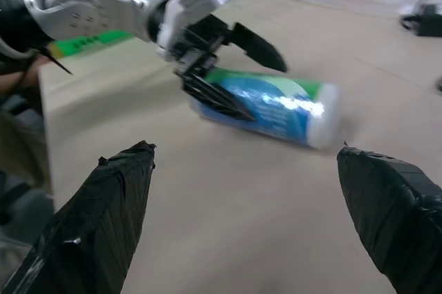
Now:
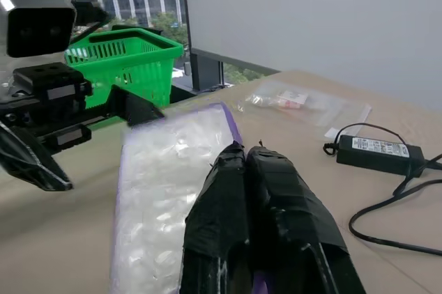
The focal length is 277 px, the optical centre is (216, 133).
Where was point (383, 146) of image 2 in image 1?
out of view
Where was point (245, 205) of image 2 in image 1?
on the gripper
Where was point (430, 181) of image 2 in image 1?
out of view
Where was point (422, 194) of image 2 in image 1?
out of view
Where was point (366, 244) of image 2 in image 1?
out of view
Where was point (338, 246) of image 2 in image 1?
on the gripper
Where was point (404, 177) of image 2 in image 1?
out of view
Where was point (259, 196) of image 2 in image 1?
on the gripper
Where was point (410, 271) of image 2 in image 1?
out of view
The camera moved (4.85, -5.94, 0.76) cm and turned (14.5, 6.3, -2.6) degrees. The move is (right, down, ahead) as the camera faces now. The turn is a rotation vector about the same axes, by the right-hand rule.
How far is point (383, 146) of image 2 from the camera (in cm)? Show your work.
Match in image 1: out of view, so can't triangulate
Depth by eye ≈ 35.8 cm
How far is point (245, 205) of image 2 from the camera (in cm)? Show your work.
Match in image 1: it moves with the camera, so can't triangulate
Depth by eye ≈ 6.1 cm
